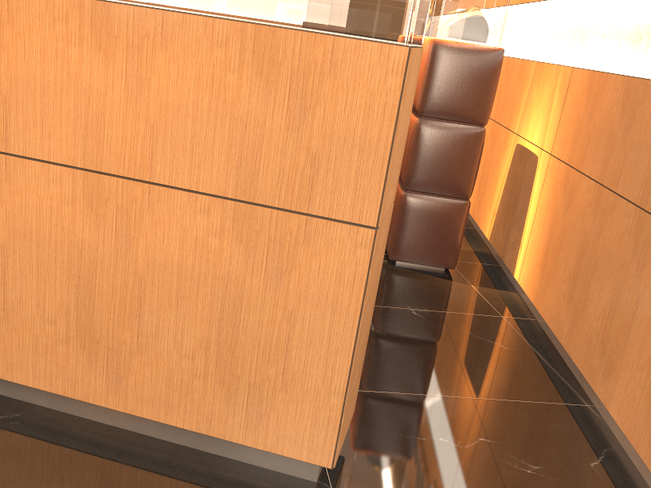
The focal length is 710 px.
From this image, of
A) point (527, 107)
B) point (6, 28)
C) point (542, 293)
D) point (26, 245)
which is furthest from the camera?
point (527, 107)

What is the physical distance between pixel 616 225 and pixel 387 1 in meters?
1.86

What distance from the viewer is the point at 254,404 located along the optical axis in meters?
2.30

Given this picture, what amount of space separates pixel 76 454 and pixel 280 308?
87 cm

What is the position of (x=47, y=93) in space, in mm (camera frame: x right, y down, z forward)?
(-866, -469, 2172)

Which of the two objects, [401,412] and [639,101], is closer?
[401,412]

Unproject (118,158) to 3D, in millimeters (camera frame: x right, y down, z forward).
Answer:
(-645, -268, 2178)

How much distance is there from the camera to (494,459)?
272 cm

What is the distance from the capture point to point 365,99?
1.98m

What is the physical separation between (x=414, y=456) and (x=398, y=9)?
1.61 metres

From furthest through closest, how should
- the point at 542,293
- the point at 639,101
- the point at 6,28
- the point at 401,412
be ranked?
the point at 542,293 → the point at 639,101 → the point at 401,412 → the point at 6,28

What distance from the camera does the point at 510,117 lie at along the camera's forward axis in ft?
17.8

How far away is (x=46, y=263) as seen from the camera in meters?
2.33

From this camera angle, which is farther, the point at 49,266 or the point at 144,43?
the point at 49,266

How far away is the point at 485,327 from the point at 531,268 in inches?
22.8

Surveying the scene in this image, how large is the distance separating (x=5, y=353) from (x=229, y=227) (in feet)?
3.28

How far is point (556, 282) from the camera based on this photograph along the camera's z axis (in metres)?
3.89

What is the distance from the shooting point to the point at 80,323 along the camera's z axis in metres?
2.36

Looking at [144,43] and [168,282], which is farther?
[168,282]

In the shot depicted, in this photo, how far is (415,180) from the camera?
4.67 metres

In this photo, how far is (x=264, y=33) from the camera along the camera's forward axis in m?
1.99

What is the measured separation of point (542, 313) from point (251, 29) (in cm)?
268

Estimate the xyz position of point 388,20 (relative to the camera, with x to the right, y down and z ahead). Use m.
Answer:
(0.17, -0.60, 1.92)
